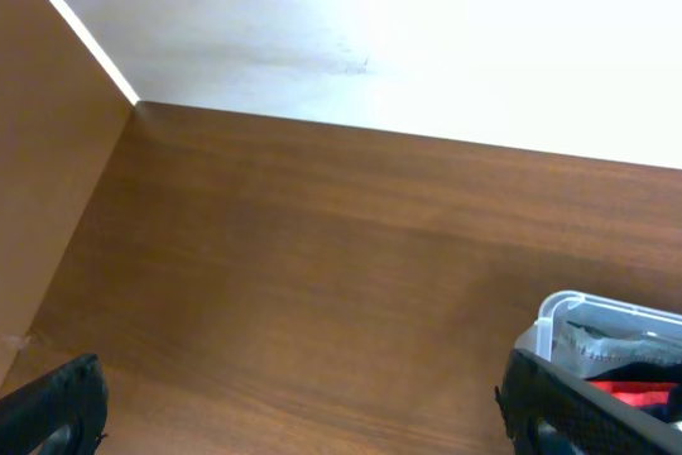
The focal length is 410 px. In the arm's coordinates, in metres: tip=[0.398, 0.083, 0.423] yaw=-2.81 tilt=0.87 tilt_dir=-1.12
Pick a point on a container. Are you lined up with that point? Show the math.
Container: at (623, 320)
Where the gripper would land, going straight down: (357, 400)
Gap right in the image: about 0.253 m
Gap up in the image: about 0.067 m
Image right, in the arm's axes = (cos(yaw), sin(yaw)) = (cos(-2.81), sin(-2.81)) = (-0.946, -0.326)
Image up, in the arm's axes = (-sin(yaw), cos(yaw)) = (0.326, -0.946)
Move = gap right * image right + gap up * image up = 0.253 * (-0.946, -0.326) + 0.067 * (0.326, -0.946) = (-0.217, -0.146) m
New position = tip + move = (0.398, 0.083) + (-0.217, -0.146) = (0.181, -0.063) m
Length of the move = sqrt((-0.217)^2 + (-0.146)^2) = 0.262 m
Lined up (within 0.02 m)? 0.262 >= 0.02, so no
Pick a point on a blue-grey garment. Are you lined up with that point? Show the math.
Blue-grey garment: at (589, 353)
Where the gripper would land, going straight down: (357, 400)
Gap right in the image: about 0.222 m
Gap up in the image: about 0.040 m
Image right, in the arm's axes = (cos(yaw), sin(yaw)) = (cos(-2.81), sin(-2.81)) = (-0.946, -0.326)
Image up, in the arm's axes = (-sin(yaw), cos(yaw)) = (0.326, -0.946)
Move = gap right * image right + gap up * image up = 0.222 * (-0.946, -0.326) + 0.040 * (0.326, -0.946) = (-0.197, -0.110) m
New position = tip + move = (0.398, 0.083) + (-0.197, -0.110) = (0.201, -0.027) m
Length of the move = sqrt((-0.197)^2 + (-0.110)^2) = 0.226 m
Lined up (within 0.02 m)? 0.226 >= 0.02, so no
